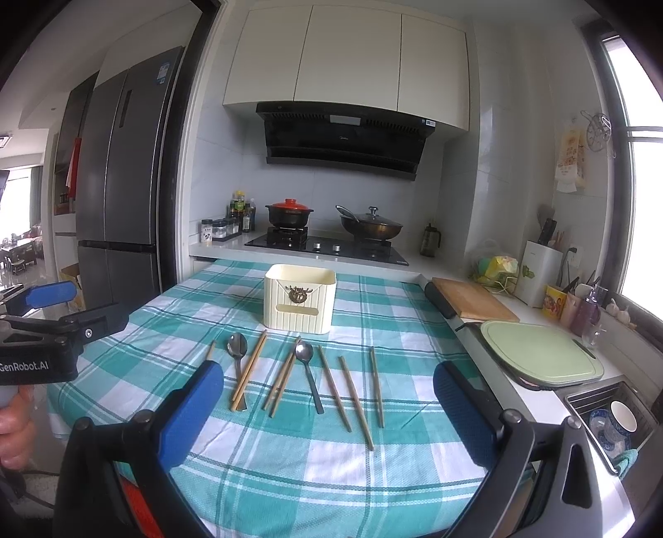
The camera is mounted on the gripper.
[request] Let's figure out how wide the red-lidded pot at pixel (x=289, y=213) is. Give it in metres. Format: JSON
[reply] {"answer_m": 0.206}
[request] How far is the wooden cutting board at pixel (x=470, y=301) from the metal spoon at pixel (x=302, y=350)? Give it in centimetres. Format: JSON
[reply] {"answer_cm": 53.2}
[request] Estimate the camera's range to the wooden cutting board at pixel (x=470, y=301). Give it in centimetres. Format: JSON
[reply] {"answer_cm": 69.1}
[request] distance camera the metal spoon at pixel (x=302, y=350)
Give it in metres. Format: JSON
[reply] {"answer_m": 0.496}
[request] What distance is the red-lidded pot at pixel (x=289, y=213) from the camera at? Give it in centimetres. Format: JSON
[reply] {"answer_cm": 120.9}
